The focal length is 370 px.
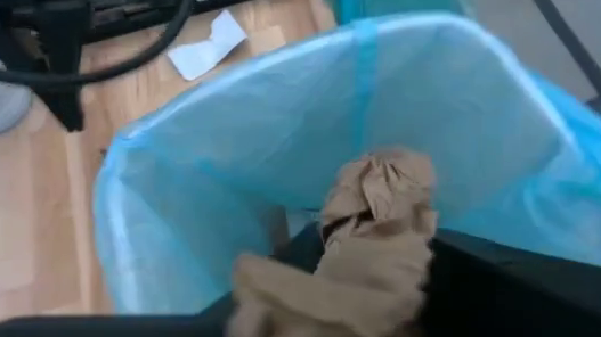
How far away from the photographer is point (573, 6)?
1.466 m

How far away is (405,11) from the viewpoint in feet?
1.611

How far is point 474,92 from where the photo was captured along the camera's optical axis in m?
0.177

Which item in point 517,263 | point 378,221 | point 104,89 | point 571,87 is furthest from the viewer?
point 571,87

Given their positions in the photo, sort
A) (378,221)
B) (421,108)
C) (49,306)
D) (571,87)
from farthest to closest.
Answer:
(571,87)
(49,306)
(421,108)
(378,221)

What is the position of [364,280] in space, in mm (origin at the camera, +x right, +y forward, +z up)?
(13, 76, -24)

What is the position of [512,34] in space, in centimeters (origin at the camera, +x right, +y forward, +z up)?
(85.5, 142.9, 54.0)

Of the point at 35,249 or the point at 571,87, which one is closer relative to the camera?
the point at 35,249

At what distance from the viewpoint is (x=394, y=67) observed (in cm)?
18.1

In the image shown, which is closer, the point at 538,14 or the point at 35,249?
the point at 35,249

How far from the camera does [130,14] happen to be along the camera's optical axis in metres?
0.537

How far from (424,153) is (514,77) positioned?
0.081m

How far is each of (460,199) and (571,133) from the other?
7.2cm

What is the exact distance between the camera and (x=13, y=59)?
9.33 inches

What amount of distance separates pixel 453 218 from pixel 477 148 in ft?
0.144

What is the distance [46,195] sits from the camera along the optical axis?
463 mm

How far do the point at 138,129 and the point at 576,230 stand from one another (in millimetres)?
176

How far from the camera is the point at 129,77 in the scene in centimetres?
51.7

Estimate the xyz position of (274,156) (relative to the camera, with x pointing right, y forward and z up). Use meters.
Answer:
(-0.014, 0.204, 0.006)

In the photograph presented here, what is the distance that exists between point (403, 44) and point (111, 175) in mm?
138

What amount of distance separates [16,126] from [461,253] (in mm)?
590

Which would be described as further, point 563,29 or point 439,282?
point 563,29

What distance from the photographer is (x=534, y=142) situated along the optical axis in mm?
154
